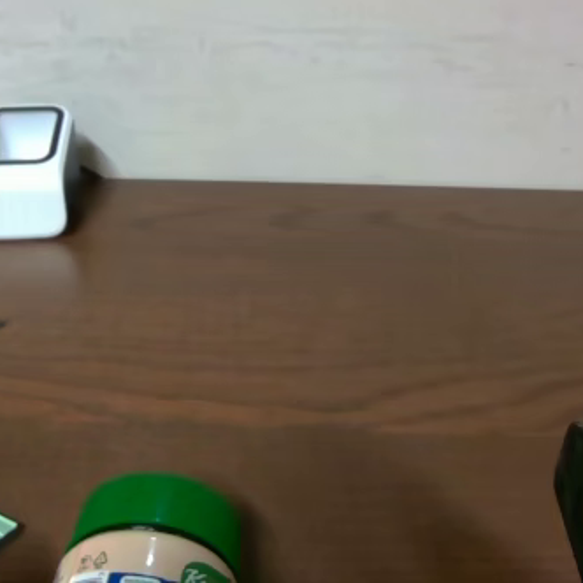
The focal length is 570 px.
<question>In the wrist image, what vertical offset does the jar have from the end effector's pointing axis?
A. 9.4 centimeters down B. 9.4 centimeters up</question>
<answer>A</answer>
<question>what's the forward distance to the jar from the fingertips along the gripper's axis
A. 21.5 centimeters B. 6.6 centimeters C. 11.9 centimeters</question>
<answer>B</answer>
<question>Is the gap between the fingertips and the green screw lid smaller than 20 centimeters?
A. No B. Yes</question>
<answer>B</answer>
<question>For alignment with the jar, would you move the gripper left or right?
A. left B. right</question>
<answer>A</answer>
